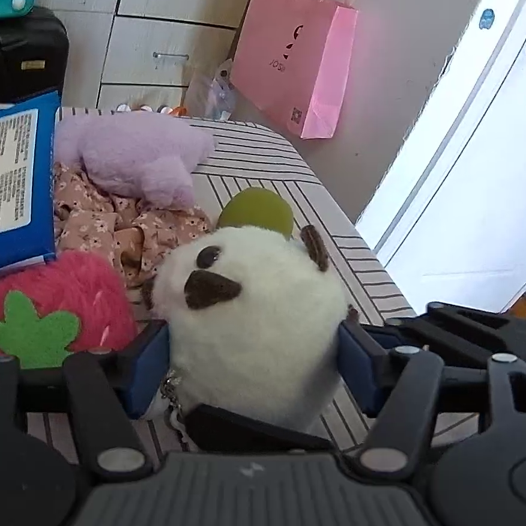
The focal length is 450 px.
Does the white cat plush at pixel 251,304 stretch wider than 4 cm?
yes

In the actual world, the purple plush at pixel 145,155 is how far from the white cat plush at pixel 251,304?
I get 10.7 cm.

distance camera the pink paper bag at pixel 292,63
That's 82.3 cm.

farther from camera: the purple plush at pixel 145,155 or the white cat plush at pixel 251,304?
The purple plush is farther.

